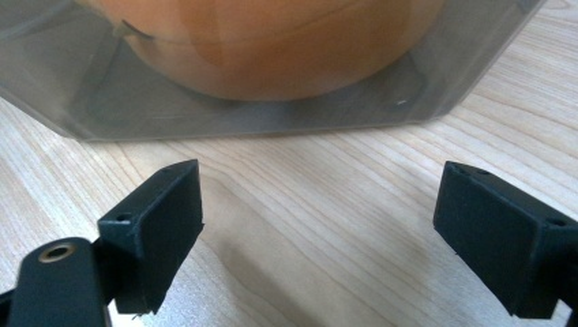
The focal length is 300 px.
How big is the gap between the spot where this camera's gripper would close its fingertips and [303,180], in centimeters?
1.2

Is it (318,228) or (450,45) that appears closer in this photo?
(450,45)

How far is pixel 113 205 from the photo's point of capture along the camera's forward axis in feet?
0.401

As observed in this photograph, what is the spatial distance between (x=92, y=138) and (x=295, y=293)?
0.111 metres

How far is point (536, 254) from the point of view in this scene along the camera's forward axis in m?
0.060

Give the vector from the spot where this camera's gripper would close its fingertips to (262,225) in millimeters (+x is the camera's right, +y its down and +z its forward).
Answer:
(-19, 17, 2)

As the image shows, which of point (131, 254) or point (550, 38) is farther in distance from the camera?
point (550, 38)

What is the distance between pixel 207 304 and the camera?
0.330 ft

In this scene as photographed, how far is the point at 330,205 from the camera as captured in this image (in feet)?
0.384

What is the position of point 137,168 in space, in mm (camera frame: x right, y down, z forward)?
(-67, 2, 131)

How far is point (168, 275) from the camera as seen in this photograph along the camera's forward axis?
2.81 inches

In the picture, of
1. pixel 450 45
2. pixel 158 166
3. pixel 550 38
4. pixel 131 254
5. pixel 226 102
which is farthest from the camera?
pixel 550 38

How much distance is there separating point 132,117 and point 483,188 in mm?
122

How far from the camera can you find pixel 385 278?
0.102 m

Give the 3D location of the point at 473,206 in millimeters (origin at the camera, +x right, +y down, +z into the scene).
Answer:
(48, 11, 76)

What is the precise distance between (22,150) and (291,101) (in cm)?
13.2

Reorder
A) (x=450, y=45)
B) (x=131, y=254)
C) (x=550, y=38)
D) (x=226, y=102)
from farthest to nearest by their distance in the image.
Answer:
(x=550, y=38)
(x=226, y=102)
(x=450, y=45)
(x=131, y=254)

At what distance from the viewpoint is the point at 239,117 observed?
0.121 meters

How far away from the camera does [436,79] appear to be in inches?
4.16

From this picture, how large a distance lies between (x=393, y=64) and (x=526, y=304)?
0.072 m

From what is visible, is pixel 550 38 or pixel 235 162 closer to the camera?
pixel 235 162

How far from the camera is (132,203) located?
0.065 metres

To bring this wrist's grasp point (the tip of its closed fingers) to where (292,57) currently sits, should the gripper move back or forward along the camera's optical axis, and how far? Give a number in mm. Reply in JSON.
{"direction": "back", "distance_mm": 22}

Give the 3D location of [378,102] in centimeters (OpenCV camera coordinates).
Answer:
(3.5, -2.4, 11.6)

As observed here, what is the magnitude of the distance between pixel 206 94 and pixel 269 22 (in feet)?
0.127

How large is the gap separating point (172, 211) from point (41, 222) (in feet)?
0.288

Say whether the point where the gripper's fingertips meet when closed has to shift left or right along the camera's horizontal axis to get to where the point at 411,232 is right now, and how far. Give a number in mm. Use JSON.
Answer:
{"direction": "right", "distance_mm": 37}
